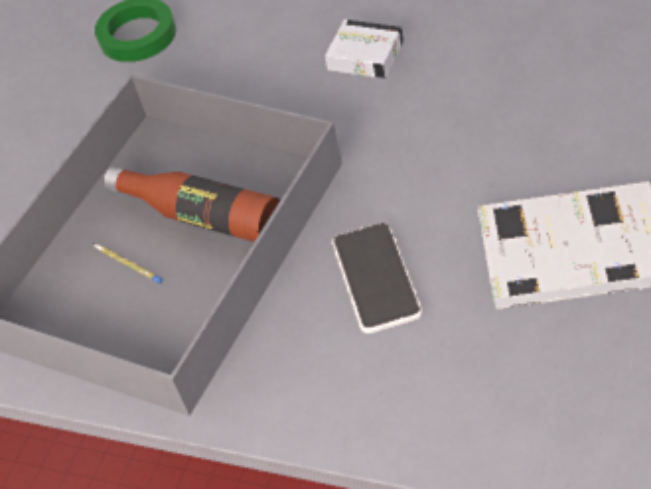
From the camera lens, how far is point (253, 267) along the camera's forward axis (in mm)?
1402

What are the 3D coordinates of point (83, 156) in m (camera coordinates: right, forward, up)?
(-0.307, 1.565, 0.112)

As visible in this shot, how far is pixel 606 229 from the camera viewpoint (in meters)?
1.398

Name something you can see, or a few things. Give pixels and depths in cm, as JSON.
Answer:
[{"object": "bottle", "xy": [198, 200], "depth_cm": 147.8}, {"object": "phone", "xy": [377, 277], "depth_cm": 142.3}, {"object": "box", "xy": [363, 48], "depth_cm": 165.5}]

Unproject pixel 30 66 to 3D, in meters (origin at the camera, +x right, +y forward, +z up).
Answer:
(-0.424, 1.781, 0.257)

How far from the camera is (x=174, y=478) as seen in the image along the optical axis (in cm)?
216.7

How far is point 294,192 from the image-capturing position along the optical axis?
145.2 cm

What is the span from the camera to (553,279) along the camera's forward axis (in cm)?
136.5

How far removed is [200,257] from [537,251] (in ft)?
1.348

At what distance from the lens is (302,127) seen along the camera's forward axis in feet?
5.025

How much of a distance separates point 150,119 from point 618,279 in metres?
0.681

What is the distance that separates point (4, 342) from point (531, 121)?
2.311 ft

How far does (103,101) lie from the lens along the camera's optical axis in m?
1.708

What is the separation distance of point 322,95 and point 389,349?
0.435 meters

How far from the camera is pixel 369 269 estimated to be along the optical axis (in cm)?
143.2
